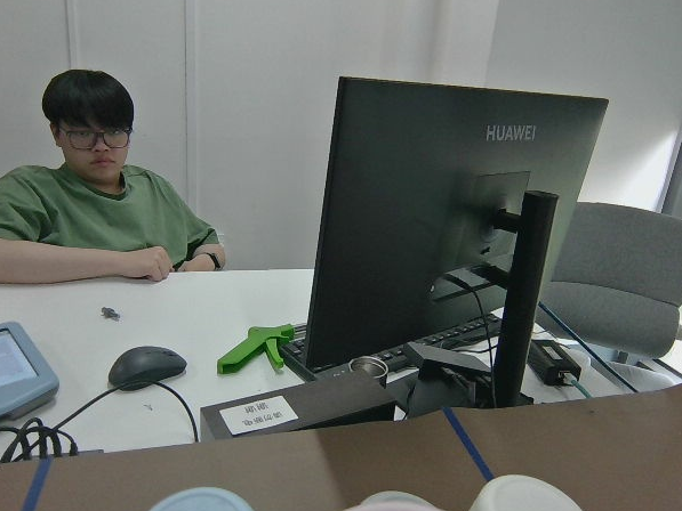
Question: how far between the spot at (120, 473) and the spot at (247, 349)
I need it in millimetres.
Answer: 382 millimetres.

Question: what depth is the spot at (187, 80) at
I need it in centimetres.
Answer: 214.0 centimetres.

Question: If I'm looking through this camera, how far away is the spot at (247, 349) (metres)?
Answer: 0.844 metres.

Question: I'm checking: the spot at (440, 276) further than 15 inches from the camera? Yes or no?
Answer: Yes.

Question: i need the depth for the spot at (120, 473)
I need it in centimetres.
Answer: 46.7 centimetres.

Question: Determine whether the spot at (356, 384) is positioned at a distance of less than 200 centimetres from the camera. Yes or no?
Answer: Yes.

